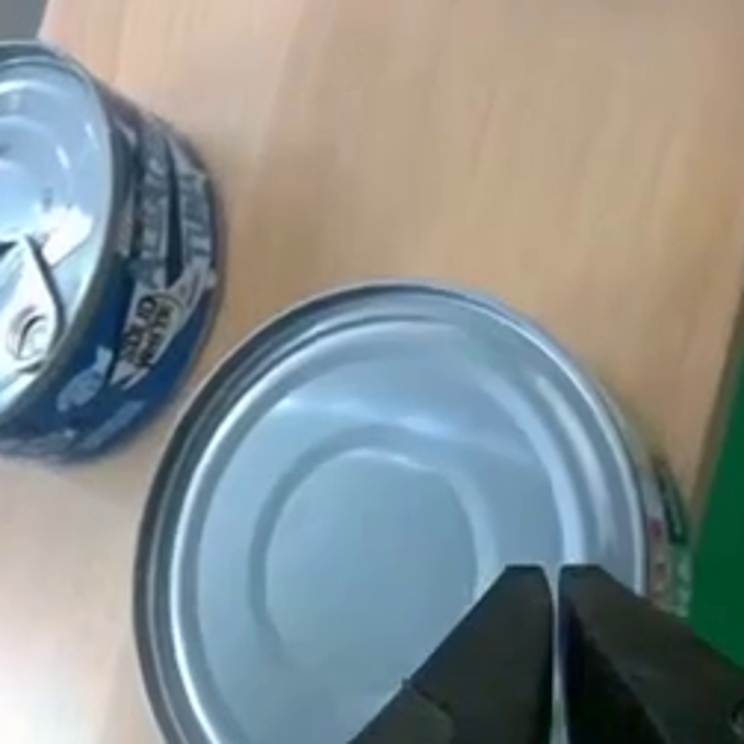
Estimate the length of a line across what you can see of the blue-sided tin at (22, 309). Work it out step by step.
Actual span: about 8.3 cm
Opposite edges: (7, 454), (51, 49)
Span in the image = sqrt((51 - 7)^2 + (454 - 49)^2) = 407 px
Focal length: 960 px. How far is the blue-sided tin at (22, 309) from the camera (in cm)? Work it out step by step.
Distance from the camera = focal length * actual span / span in the image = 960 * 8.3 / 407 = 19.6 cm
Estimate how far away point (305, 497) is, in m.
0.129
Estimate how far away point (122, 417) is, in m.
0.199
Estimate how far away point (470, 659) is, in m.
0.079
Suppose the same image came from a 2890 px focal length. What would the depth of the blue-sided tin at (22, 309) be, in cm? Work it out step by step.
Distance from the camera = focal length * actual span / span in the image = 2890 * 8.3 / 407 = 58.9 cm
